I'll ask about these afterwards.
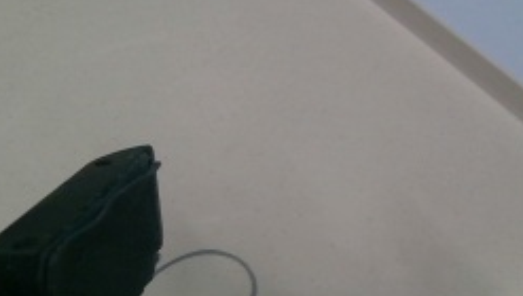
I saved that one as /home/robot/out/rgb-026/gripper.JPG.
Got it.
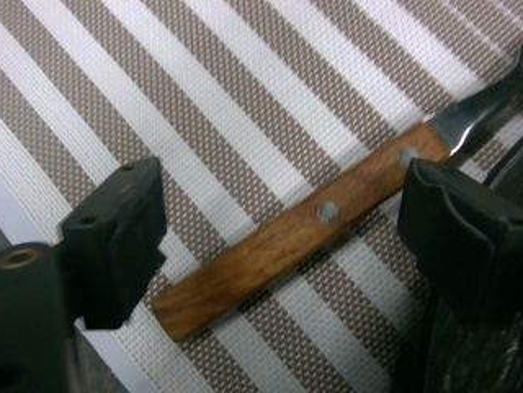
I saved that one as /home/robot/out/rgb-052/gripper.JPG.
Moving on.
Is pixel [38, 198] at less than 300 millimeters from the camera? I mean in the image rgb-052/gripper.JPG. Yes
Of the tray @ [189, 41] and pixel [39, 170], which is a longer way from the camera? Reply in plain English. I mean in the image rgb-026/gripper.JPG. In terms of distance to the camera, between the tray @ [189, 41] and pixel [39, 170] the larger belongs to the tray @ [189, 41].
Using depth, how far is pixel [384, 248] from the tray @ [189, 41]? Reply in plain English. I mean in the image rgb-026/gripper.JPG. As the crow flies, pixel [384, 248] to the tray @ [189, 41] is 119 millimeters.
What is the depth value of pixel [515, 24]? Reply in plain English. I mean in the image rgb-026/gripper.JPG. Relative to the camera, pixel [515, 24] sits at a depth of 278 millimeters.
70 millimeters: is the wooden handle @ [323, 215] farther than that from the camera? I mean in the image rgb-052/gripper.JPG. Yes
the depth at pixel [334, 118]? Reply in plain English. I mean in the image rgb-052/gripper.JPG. The distance between the lens and pixel [334, 118] is 124 millimeters.
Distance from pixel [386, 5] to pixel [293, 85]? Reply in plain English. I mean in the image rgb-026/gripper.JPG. distance from pixel [293, 85] to pixel [386, 5] is roughly 94 millimeters
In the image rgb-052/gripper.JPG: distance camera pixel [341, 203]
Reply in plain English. The camera sees pixel [341, 203] at a depth of 104 millimeters.
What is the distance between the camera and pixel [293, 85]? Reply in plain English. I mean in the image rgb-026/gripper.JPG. From where the picture was taken, pixel [293, 85] is about 195 millimeters away.
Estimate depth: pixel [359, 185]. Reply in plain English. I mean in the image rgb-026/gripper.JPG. The distance from the camera to pixel [359, 185] is 165 millimeters.
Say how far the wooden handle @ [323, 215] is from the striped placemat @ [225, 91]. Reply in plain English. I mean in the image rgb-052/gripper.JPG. In the real scene, the wooden handle @ [323, 215] and the striped placemat @ [225, 91] are separated by 58 millimeters, point to point.
